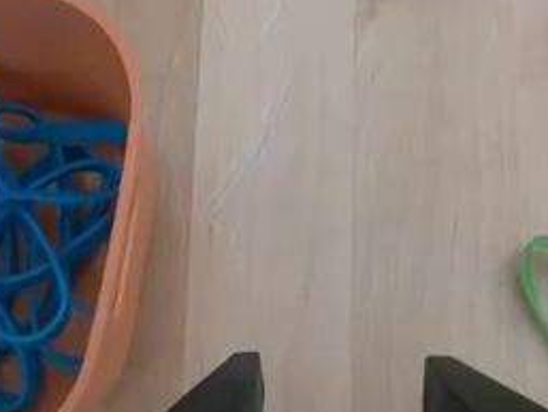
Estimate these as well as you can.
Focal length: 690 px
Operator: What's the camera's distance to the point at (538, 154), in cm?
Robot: 20 centimeters
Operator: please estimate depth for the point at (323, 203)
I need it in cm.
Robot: 20 centimeters
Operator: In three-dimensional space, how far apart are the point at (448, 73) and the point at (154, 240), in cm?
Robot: 10 centimeters
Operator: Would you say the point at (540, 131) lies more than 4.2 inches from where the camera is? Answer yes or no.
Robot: Yes
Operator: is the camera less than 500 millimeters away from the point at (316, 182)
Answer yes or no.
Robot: Yes
